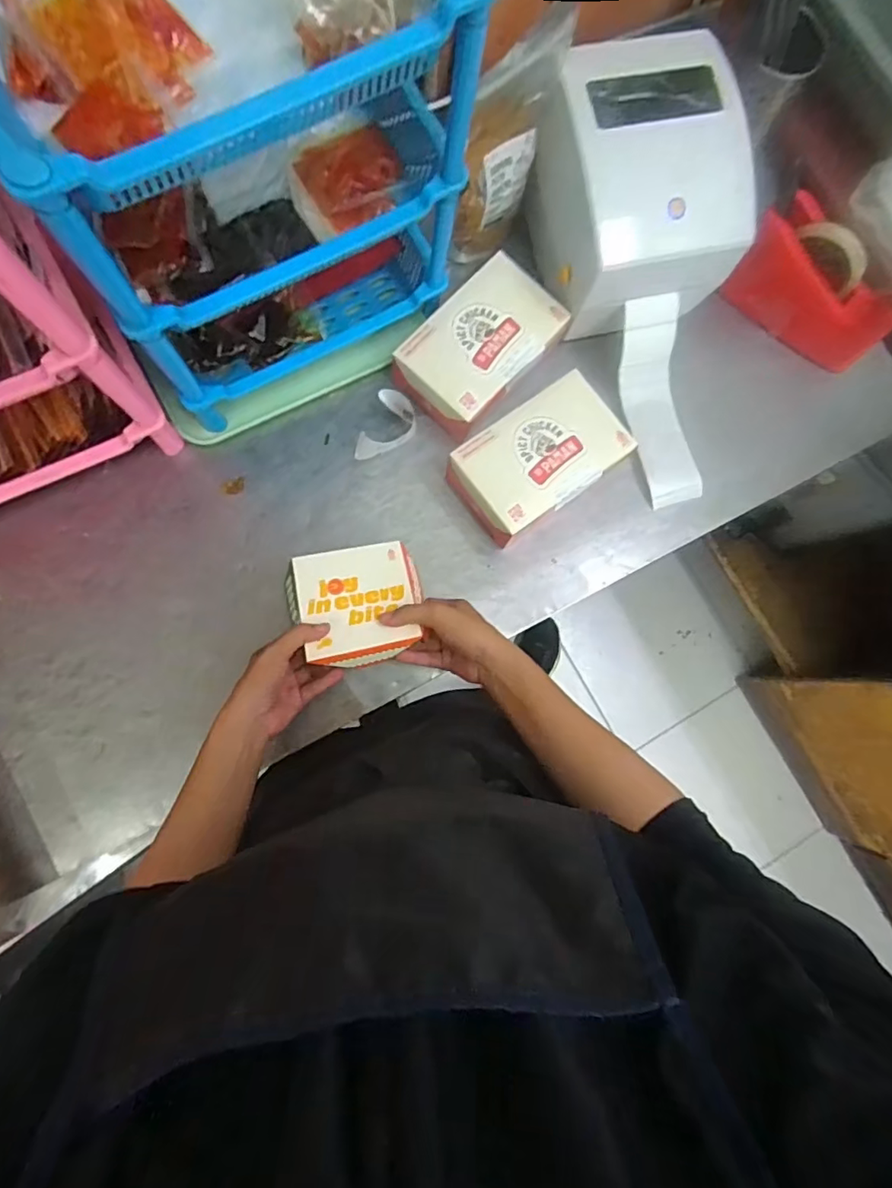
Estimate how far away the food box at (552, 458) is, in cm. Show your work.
Edge pixels: (466, 507), (610, 410)
Physical size ≈ 19.1 cm
Size in the image = sqrt((610 - 466)^2 + (507 - 410)^2) = 174 px
Focal length ≈ 560 px
Distance = focal length * physical size / size in the image = 560 * 19.1 / 174 = 61.5 cm
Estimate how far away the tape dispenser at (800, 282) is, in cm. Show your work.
Edge pixels: (763, 213), (871, 350)
Physical size ≈ 20.1 cm
Size in the image = sqrt((871 - 763)^2 + (350 - 213)^2) = 174 px
Distance = focal length * physical size / size in the image = 560 * 20.1 / 174 = 64.7 cm
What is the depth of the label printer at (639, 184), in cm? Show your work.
Edge pixels: (612, 40), (612, 331)
Physical size ≈ 30.6 cm
Size in the image = 331 - 40 = 291 px
Distance = focal length * physical size / size in the image = 560 * 30.6 / 291 = 58.9 cm
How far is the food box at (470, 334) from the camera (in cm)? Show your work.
Edge pixels: (536, 282), (418, 406)
Physical size ≈ 19.3 cm
Size in the image = sqrt((536 - 418)^2 + (406 - 282)^2) = 171 px
Distance = focal length * physical size / size in the image = 560 * 19.3 / 171 = 63.2 cm
